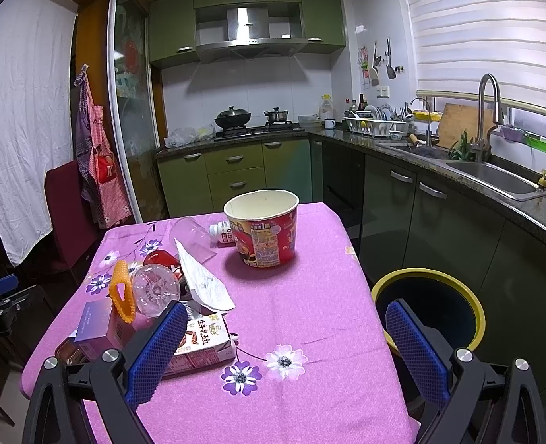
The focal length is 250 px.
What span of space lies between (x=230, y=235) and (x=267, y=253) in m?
0.125

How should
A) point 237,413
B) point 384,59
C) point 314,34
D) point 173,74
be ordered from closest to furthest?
point 237,413
point 384,59
point 314,34
point 173,74

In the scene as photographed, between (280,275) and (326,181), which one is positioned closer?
(280,275)

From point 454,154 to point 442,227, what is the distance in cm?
54.5

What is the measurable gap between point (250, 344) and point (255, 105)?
233.4 cm

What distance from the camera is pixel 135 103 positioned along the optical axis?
4.734 ft

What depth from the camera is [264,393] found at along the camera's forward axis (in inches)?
8.75

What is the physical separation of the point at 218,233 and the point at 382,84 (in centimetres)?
183.5

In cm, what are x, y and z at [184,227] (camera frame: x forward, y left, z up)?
(58.3, 22.0, -1.3)

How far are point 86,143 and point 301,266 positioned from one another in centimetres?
140.7

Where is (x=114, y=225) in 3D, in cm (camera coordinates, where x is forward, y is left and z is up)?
(130.0, 98.7, -0.6)

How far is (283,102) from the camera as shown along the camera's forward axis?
7.399ft

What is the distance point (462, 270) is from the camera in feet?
1.973

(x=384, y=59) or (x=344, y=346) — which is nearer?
(x=344, y=346)

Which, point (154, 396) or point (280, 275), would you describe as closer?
point (154, 396)

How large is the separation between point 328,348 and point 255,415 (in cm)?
12.3

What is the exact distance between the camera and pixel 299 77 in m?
2.173

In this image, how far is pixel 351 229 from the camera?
146.8 centimetres

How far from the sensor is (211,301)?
13.12 inches

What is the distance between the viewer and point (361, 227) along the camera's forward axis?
4.333 ft

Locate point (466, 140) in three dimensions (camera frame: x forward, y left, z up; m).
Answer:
(0.824, -0.883, 0.395)

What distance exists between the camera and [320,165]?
71.03 inches

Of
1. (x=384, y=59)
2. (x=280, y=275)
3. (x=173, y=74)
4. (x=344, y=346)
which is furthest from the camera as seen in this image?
(x=173, y=74)
